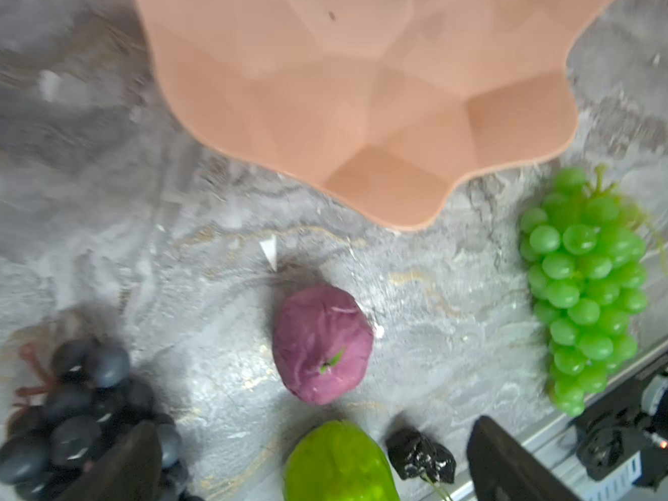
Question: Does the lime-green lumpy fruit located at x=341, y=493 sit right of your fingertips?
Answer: Yes.

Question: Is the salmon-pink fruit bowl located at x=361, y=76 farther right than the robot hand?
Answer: Yes.

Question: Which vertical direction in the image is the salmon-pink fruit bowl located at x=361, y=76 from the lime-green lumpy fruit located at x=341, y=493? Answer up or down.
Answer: Up.

